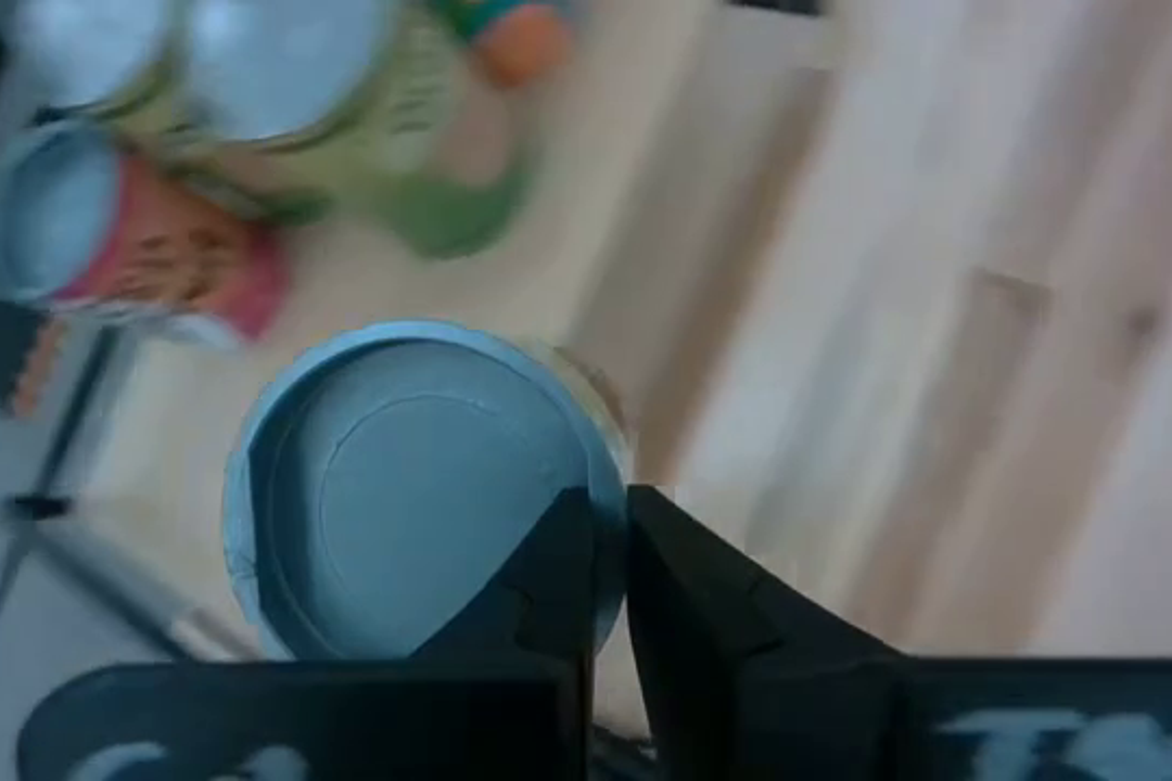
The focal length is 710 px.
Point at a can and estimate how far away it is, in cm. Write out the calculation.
Pixel: (113, 248)
Edge pixels: (121, 321), (154, 168)
Apparent size = √((154 - 121)² + (321 - 168)²) = 157 px
Physical size ≈ 5.6 cm
Depth = focal length · physical size / apparent size = 710 · 5.6 / 157 = 25.3 cm
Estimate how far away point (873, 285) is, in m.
0.357
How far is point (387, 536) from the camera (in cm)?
11.5
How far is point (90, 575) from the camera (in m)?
0.315
